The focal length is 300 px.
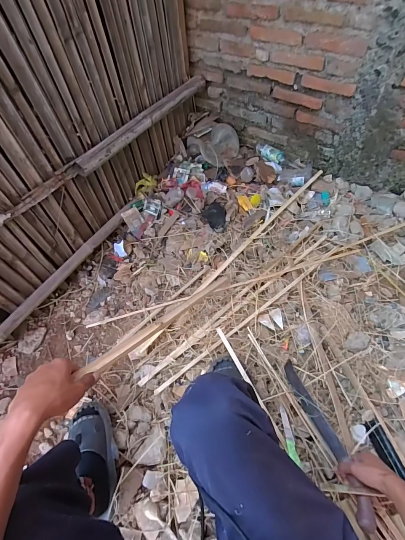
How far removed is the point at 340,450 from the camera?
2.439ft

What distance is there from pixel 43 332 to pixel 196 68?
139.9 cm

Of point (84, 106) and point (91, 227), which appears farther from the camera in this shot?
point (91, 227)

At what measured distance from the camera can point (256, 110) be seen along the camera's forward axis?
1440 millimetres

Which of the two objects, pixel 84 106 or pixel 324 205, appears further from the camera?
pixel 324 205

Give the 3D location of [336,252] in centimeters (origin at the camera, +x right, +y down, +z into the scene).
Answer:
(52.4, -6.7, 116.6)

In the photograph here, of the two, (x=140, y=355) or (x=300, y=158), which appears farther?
(x=300, y=158)

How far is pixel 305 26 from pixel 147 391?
1401 mm

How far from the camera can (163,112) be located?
1.301 m

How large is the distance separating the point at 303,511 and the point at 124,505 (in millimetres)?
591

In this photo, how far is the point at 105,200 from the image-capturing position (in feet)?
4.175

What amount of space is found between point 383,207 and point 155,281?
1.025 metres

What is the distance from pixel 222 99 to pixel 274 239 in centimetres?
82.1

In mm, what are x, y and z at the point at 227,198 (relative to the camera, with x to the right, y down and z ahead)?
(111, -323, 1342)

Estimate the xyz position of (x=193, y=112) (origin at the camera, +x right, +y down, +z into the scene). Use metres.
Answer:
(-0.048, -0.842, 1.594)

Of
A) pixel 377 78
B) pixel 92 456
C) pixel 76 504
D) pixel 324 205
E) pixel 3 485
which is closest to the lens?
pixel 3 485

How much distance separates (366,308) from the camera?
107.2cm

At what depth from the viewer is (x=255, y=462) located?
1.300 feet

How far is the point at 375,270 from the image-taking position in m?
1.141

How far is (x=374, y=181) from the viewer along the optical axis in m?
1.337

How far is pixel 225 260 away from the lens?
1196 mm

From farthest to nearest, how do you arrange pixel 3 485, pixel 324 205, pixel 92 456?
1. pixel 324 205
2. pixel 92 456
3. pixel 3 485

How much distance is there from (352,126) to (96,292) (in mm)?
1243
